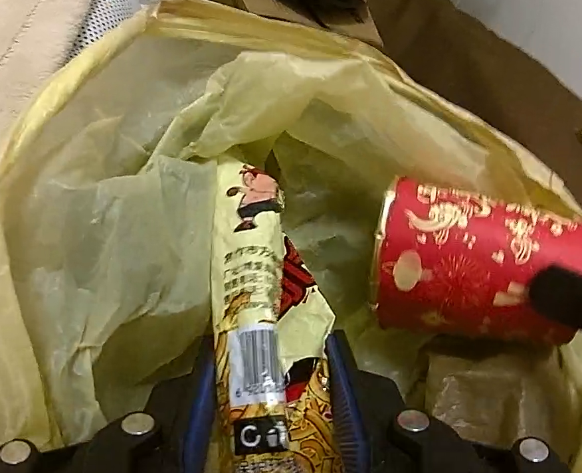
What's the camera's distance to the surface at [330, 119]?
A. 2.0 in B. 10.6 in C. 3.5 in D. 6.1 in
D
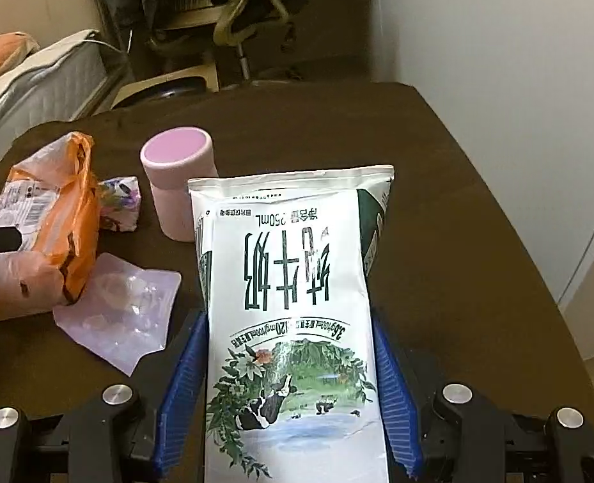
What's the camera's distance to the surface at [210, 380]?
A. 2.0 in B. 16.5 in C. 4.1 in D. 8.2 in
C
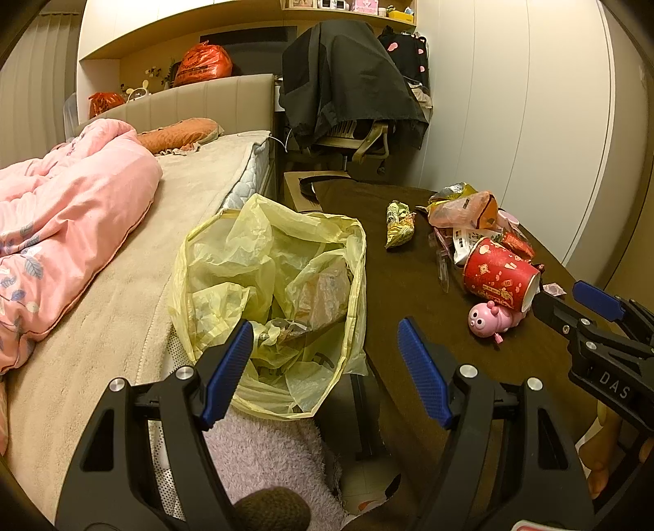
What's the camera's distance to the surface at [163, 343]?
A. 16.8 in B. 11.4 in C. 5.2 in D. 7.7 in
D
